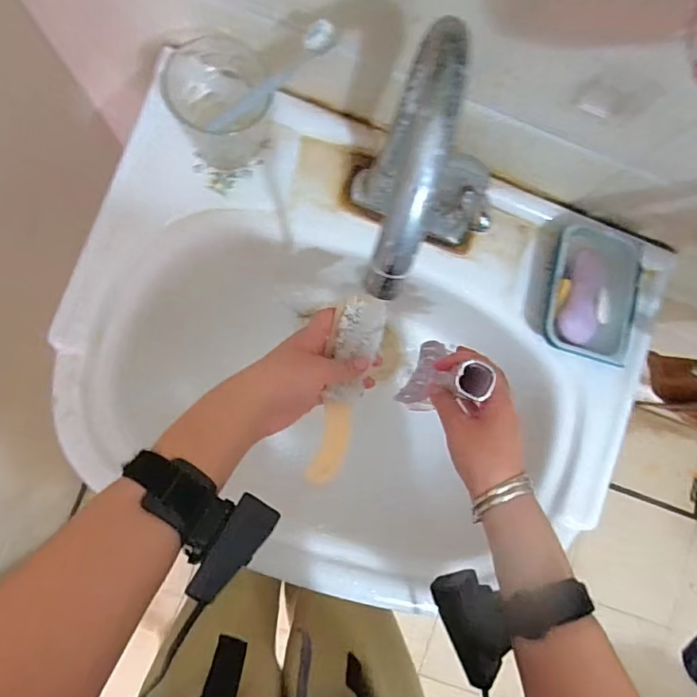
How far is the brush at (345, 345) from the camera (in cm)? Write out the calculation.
Edges: (366, 293), (329, 480)
True size across the view ≈ 17.2 cm
Size in the image = √((366 - 329)² + (480 - 293)²) = 191 px
Focal length ≈ 510 px
Depth = focal length · true size / size in the image = 510 · 17.2 / 191 = 45.9 cm
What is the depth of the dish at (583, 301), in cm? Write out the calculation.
Edges: (597, 227), (572, 353)
True size across the view ≈ 13.5 cm
Size in the image = √((597 - 572)² + (353 - 227)²) = 128 px
Depth = focal length · true size / size in the image = 510 · 13.5 / 128 = 53.8 cm
